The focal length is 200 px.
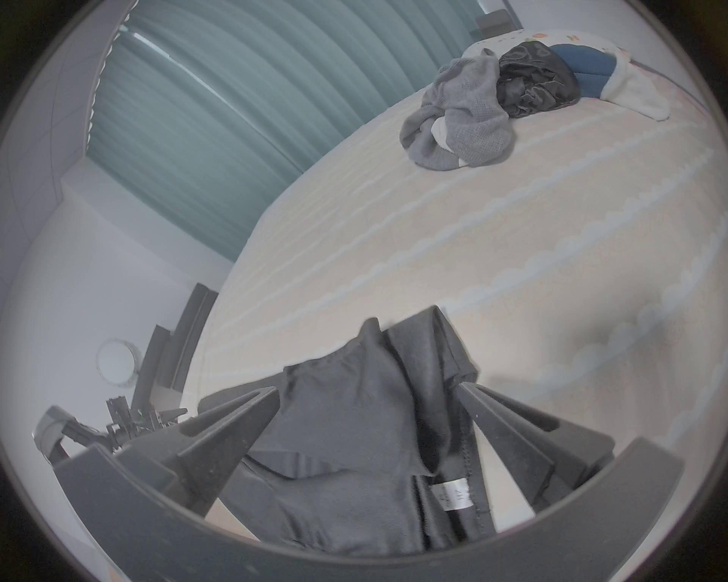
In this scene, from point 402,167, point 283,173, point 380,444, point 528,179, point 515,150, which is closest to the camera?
point 380,444

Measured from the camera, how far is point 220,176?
1335 millimetres

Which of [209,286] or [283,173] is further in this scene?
[209,286]

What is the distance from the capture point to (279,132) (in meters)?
1.09

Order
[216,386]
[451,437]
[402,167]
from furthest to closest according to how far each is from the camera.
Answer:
1. [216,386]
2. [402,167]
3. [451,437]

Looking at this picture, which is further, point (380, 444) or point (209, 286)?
point (209, 286)

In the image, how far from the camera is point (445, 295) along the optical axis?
157 millimetres

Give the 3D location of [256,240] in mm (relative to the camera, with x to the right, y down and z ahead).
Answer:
(-524, -251, 876)

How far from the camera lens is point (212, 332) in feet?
2.07

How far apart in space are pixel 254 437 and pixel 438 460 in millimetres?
110

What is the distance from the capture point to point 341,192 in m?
0.43

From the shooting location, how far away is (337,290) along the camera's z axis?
25.2cm

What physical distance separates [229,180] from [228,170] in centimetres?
10.1

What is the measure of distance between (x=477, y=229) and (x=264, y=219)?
48.10 inches

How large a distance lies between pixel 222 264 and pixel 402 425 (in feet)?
9.21

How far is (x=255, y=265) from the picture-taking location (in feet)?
2.01

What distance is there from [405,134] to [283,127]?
131.1 cm

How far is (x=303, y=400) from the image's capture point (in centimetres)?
19.2

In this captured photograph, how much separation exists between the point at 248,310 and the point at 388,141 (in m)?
0.56

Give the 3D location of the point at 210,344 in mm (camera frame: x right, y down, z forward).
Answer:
(-544, 190, 576)

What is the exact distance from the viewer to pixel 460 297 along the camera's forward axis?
14.8cm

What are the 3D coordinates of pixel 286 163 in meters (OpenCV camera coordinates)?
(-0.594, -0.991, 1.293)

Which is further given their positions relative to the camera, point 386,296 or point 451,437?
point 386,296
